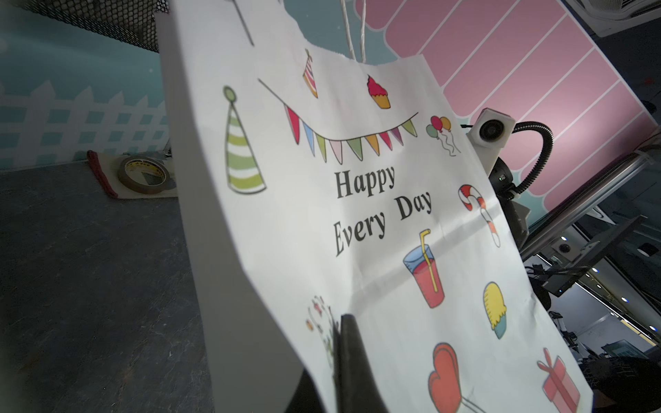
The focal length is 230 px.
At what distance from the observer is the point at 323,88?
0.144 metres

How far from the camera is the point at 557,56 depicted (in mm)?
555

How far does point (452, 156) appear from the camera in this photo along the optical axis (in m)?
0.202

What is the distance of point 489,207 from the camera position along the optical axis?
197 mm

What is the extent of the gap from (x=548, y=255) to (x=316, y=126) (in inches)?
33.22

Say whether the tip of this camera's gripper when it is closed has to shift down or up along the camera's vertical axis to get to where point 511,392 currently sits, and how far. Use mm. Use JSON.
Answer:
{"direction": "down", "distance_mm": 60}

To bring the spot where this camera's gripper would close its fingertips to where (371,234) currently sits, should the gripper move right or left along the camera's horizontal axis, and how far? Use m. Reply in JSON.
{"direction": "right", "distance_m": 0.022}

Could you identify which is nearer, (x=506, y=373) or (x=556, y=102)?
(x=506, y=373)

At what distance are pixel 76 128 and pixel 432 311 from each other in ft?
2.276

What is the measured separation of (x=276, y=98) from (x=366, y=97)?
0.330 ft

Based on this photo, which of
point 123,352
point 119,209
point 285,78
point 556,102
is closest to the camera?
point 285,78

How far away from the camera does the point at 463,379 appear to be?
0.129 m

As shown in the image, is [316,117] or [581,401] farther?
[581,401]

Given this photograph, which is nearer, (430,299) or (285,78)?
(285,78)

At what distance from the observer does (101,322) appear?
1.108 ft

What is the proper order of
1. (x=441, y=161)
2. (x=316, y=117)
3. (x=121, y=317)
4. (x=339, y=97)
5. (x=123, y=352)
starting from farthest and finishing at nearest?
(x=121, y=317)
(x=123, y=352)
(x=441, y=161)
(x=339, y=97)
(x=316, y=117)

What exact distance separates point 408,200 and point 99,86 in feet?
2.043

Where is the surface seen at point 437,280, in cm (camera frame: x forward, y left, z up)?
(14.8, -6.7, -4.8)

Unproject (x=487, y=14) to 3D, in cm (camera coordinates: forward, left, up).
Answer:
(55.1, -36.8, 41.7)

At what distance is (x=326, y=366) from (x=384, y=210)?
9.6 cm

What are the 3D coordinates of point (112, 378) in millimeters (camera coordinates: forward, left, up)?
(307, 296, -223)

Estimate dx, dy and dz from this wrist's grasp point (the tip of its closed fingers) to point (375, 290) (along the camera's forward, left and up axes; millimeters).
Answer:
(25, -22, 6)

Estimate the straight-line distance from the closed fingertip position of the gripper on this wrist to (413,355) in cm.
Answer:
5.2

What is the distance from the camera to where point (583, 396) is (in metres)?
0.175

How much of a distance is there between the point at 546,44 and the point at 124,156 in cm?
105.3

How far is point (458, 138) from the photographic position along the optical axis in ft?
0.695

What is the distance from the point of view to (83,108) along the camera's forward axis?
45.2cm
